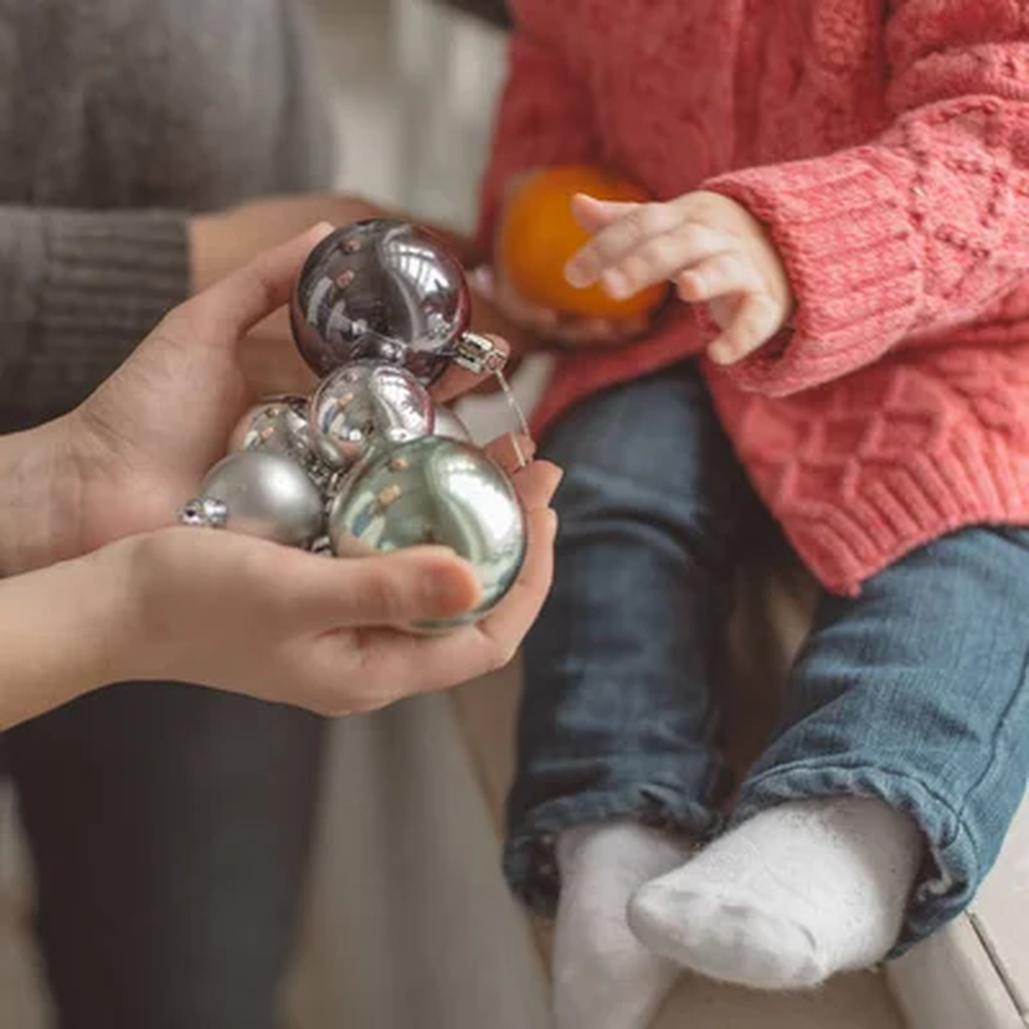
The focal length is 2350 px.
<question>Give the depth of the knitted sweater cuff near (832, 268) relative to the camera.</question>
<answer>about 81.1 cm</answer>
<question>Width across the white sock near (788, 896), please.</question>
<answer>about 6.2 cm</answer>
<question>Longest visible extent of the grey glass ornament near (387, 302)?</question>
<answer>about 7.5 cm</answer>
<question>Estimate the physical length of the knitted sweater cuff near (832, 268) from the picture.</question>
<answer>about 7.8 cm</answer>
<question>Check whether the shiny reflective ball near (436, 513) measures more than 2 cm from side to side. Yes or no?</question>
<answer>yes</answer>
<question>Do you know how wide the orange tangerine near (562, 240) is?</question>
<answer>about 6.7 cm</answer>
